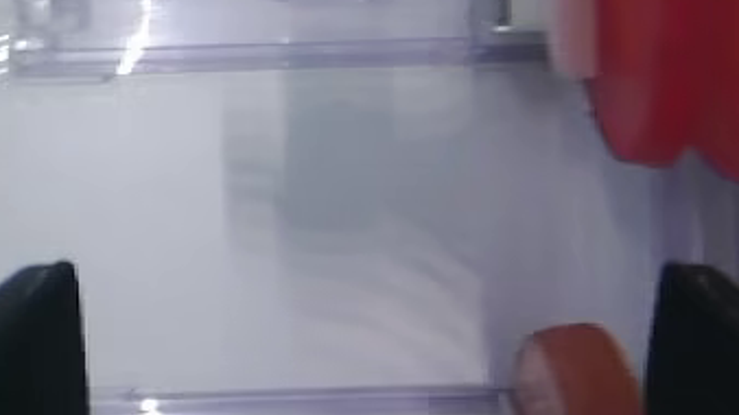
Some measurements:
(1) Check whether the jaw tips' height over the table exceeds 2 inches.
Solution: Yes.
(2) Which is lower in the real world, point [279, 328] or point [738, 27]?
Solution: Point [279, 328] is lower.
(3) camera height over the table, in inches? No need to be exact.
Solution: It's 10 inches up.
